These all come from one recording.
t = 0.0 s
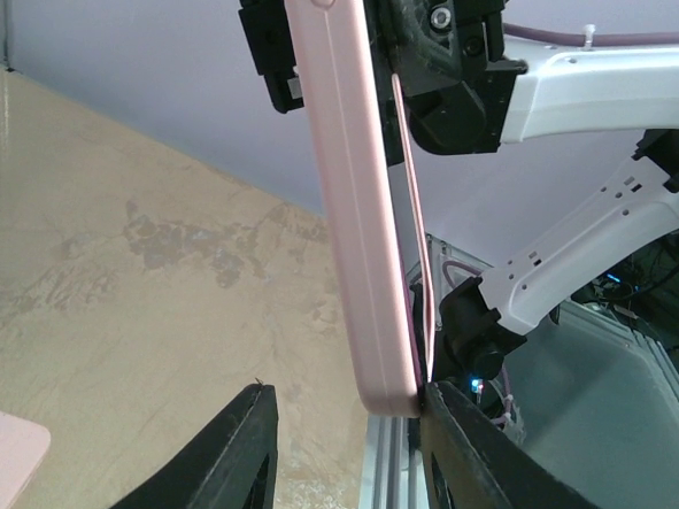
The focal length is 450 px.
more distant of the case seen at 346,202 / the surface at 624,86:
the surface at 624,86
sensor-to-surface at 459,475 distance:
7 cm
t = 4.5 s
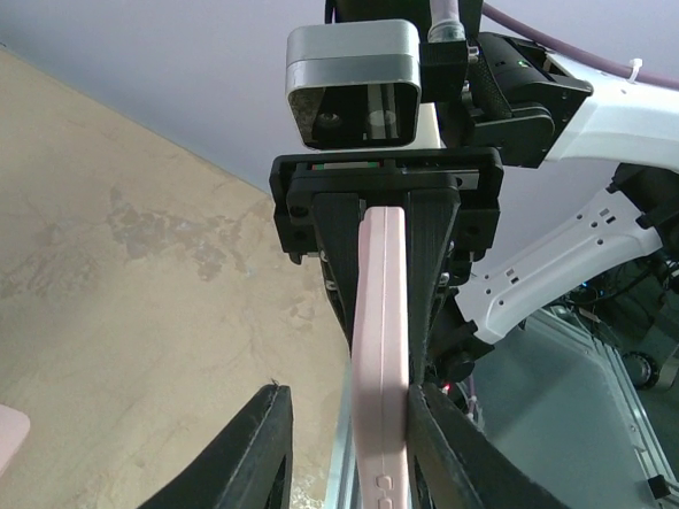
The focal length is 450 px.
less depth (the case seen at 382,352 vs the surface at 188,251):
the case seen at 382,352
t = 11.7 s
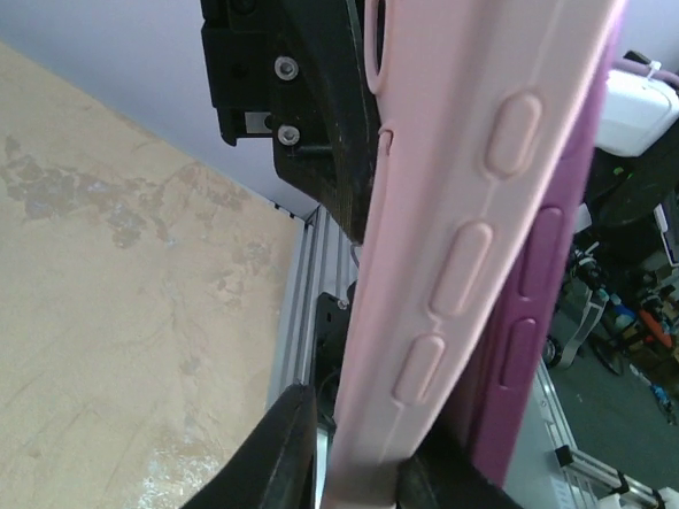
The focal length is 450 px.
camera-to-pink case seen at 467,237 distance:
4 cm
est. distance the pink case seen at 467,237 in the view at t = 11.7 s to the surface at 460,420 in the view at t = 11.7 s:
3 cm
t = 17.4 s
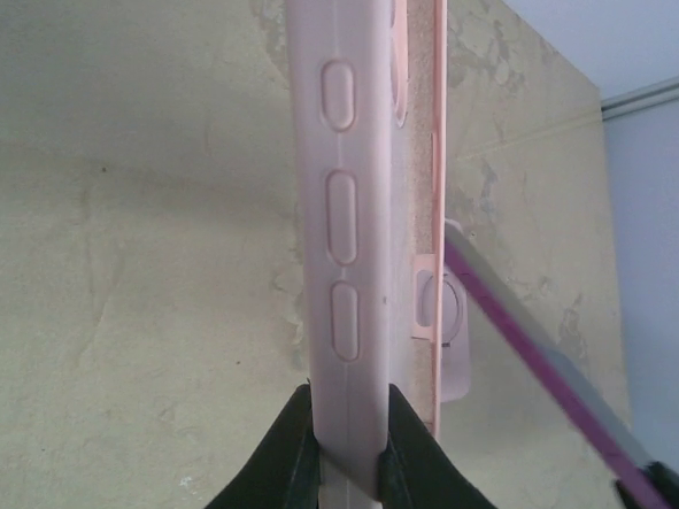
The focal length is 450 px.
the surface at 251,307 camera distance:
26 cm
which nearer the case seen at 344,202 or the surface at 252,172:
the case seen at 344,202
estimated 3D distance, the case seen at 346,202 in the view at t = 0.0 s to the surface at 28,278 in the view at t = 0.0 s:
46 cm
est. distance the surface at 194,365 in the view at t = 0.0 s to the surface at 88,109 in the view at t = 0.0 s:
46 cm
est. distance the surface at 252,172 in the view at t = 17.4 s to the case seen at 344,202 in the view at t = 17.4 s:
23 cm
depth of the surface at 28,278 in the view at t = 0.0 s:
43 cm
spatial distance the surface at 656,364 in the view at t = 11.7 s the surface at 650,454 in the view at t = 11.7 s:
92 cm
